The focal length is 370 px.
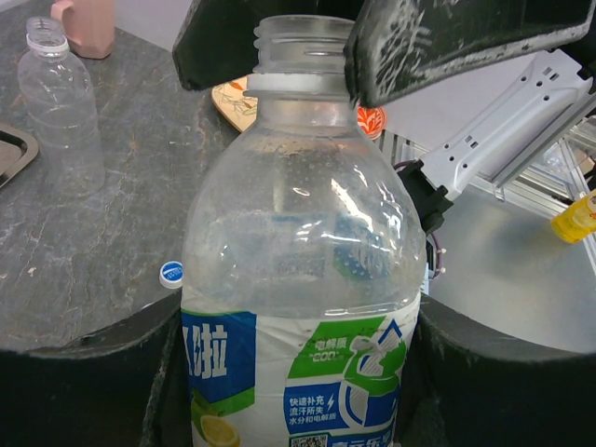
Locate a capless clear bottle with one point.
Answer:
(60, 102)

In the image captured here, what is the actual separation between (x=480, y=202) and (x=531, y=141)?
0.155 meters

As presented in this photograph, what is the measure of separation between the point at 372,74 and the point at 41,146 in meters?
0.451

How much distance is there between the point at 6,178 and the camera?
0.439 meters

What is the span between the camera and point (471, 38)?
82 mm

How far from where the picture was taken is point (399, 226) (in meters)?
0.089

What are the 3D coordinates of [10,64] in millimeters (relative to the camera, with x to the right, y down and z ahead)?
(-454, -248, 559)

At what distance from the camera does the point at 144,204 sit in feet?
1.603

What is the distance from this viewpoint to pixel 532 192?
33.11 inches

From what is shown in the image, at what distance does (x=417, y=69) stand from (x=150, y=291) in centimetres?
41.9

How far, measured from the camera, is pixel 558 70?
1.286 feet

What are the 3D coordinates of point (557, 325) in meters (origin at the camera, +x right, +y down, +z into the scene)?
(0.426, 0.169, 0.605)

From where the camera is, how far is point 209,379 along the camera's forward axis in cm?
8.2

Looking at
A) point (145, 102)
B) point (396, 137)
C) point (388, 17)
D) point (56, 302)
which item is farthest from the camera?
point (396, 137)

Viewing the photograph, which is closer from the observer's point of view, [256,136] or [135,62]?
[256,136]

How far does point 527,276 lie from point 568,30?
0.671 m

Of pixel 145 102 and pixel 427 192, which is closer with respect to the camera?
pixel 427 192

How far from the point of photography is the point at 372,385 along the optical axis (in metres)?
0.083
